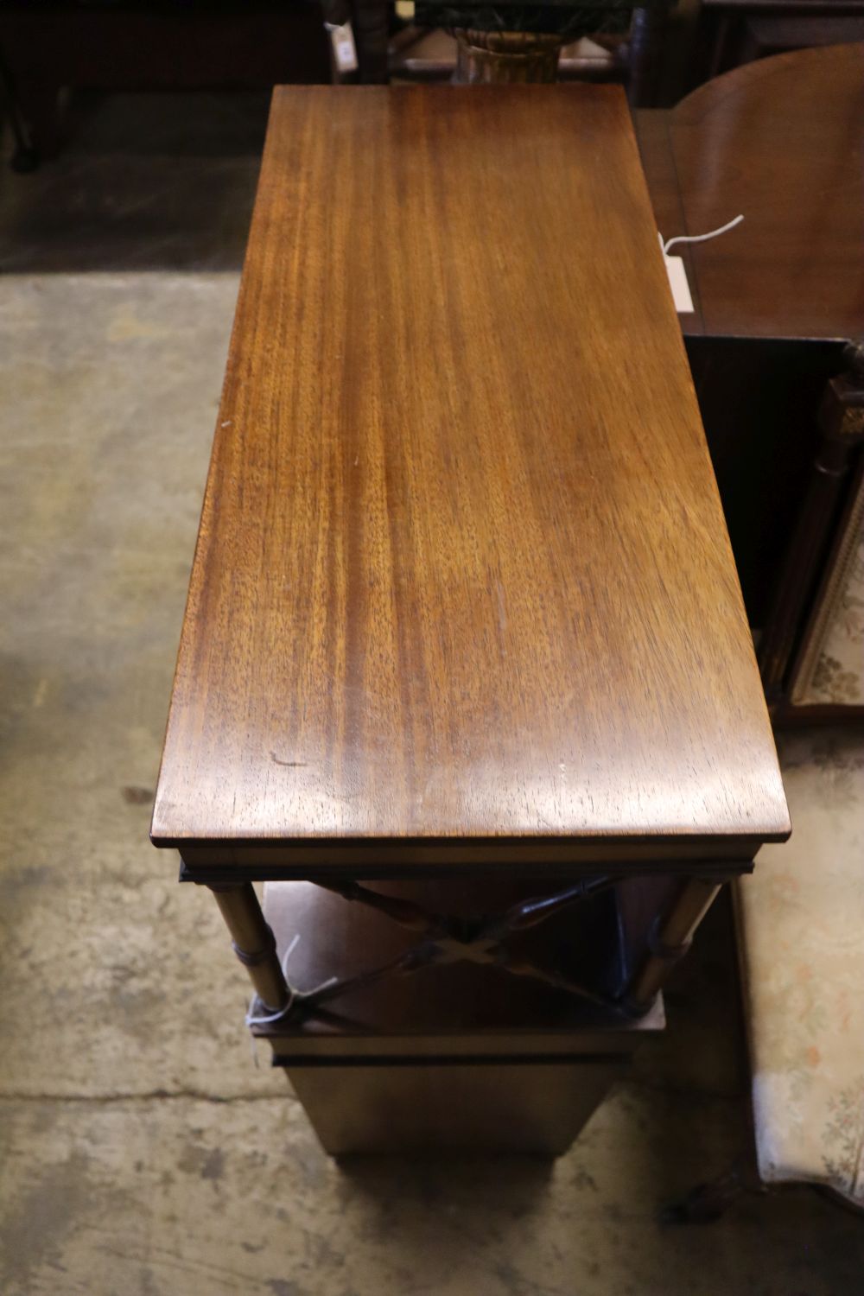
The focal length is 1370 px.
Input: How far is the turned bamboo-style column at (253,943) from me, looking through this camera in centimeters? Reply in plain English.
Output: Approximately 103.1 cm.
